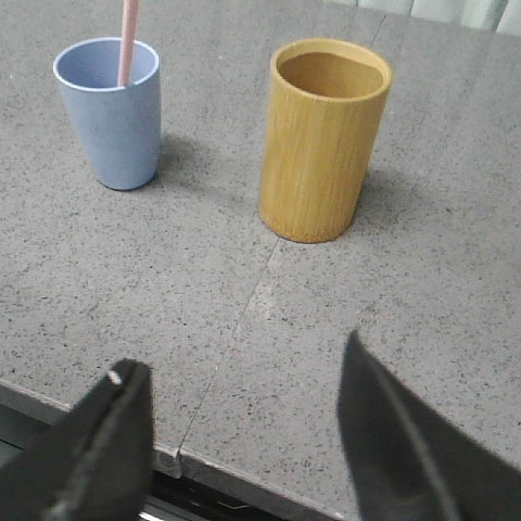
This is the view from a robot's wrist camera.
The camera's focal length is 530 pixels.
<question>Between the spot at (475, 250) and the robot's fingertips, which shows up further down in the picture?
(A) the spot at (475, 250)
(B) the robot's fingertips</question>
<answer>B</answer>
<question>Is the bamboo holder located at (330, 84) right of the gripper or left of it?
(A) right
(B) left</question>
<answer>A</answer>
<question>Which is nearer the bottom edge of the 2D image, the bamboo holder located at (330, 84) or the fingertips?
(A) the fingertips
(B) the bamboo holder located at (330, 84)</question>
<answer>A</answer>
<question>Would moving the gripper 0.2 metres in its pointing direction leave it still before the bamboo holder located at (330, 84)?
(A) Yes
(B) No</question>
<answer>A</answer>
